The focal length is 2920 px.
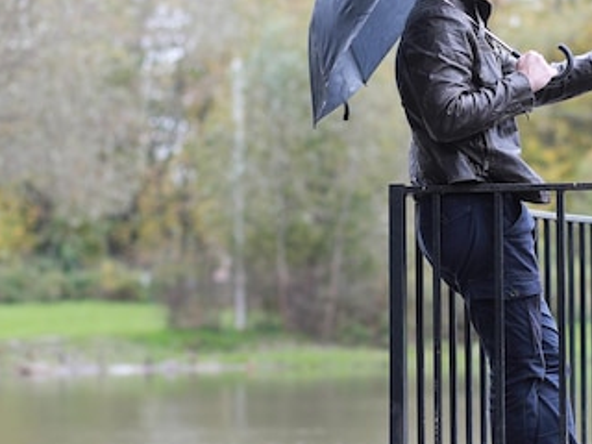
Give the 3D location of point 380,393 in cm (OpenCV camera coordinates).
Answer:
(105, 213, 3635)

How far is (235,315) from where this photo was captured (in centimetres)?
5891

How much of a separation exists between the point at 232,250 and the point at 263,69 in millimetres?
4005

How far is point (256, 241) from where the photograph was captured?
6017cm

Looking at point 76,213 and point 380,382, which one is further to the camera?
point 76,213

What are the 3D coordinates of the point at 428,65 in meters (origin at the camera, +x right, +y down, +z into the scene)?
(0.38, -0.45, 8.42)

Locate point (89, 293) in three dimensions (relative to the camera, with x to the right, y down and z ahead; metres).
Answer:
(-5.59, 1.93, 79.12)

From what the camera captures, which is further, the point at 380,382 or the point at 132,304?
the point at 132,304

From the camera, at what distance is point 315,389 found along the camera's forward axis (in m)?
38.2

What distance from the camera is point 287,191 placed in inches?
2366

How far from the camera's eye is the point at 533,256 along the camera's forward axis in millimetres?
8591

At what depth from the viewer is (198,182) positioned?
220ft

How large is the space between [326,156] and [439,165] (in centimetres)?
5162

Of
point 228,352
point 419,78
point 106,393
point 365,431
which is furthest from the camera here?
point 228,352

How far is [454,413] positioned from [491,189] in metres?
0.86

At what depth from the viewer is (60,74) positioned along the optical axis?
55142 mm

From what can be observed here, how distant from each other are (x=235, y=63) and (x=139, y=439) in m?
39.8

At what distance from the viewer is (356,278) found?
5876cm

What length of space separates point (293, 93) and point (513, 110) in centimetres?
5258

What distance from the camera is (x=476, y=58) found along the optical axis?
337 inches

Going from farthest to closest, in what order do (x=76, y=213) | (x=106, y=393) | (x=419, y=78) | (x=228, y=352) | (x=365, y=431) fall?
(x=76, y=213), (x=228, y=352), (x=106, y=393), (x=365, y=431), (x=419, y=78)

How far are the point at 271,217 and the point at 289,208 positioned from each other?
43 centimetres

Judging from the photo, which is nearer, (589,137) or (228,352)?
(228,352)
